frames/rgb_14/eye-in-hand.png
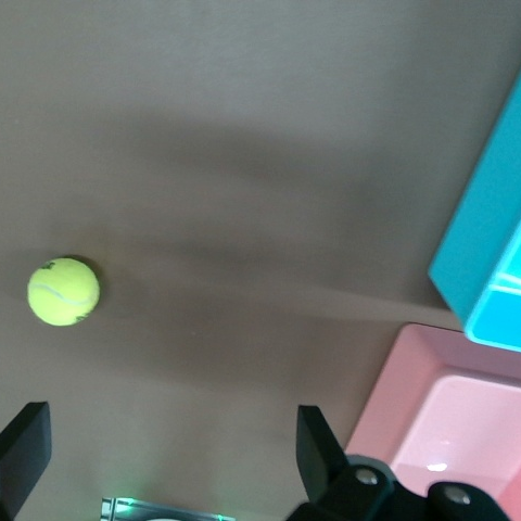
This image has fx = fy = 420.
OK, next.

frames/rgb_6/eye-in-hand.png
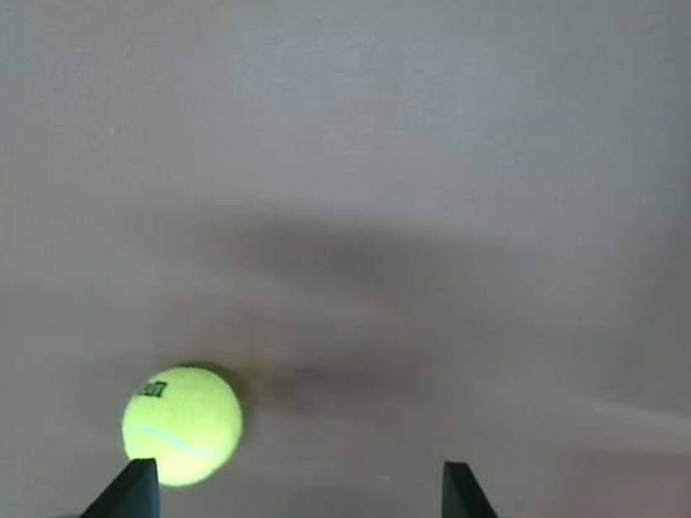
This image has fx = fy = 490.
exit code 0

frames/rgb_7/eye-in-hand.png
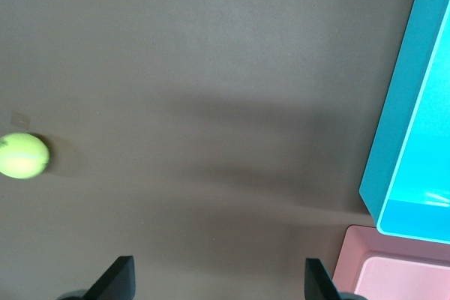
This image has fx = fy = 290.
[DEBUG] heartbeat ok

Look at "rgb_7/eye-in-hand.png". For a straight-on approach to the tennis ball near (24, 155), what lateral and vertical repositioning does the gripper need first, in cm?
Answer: The alignment correction needed for the tennis ball near (24, 155) in the end effector's frame is 30.8 cm left and 3.5 cm up.
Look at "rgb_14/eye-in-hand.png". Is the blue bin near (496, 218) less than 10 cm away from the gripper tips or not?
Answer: No.
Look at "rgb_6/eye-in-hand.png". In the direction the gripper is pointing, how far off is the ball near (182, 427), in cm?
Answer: The forward offset of the ball near (182, 427) from the gripper's fingertips along the gripper's pointing direction is 9.7 cm.
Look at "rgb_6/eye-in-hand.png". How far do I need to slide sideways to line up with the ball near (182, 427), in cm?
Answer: I need to move sideways to line up with the ball near (182, 427), and the move is 7.2 cm left.
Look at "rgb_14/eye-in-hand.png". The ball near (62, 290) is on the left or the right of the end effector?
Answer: The side of the gripper that the ball near (62, 290) is on is the left.
